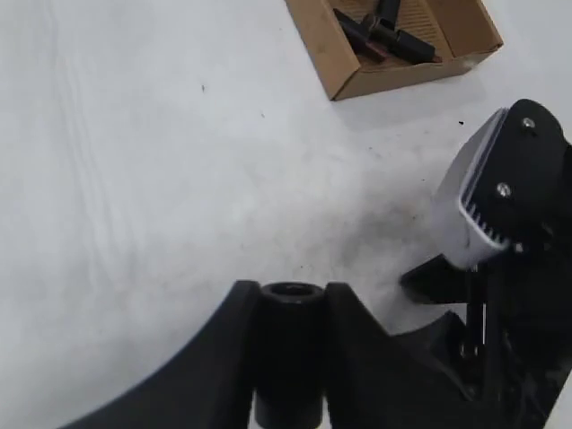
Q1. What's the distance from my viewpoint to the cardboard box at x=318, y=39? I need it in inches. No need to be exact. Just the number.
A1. 12

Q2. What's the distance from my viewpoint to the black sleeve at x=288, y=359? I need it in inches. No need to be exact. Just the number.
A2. 4

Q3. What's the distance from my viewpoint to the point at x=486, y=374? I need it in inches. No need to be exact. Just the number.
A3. 7

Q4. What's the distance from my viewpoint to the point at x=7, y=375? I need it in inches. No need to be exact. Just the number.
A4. 8

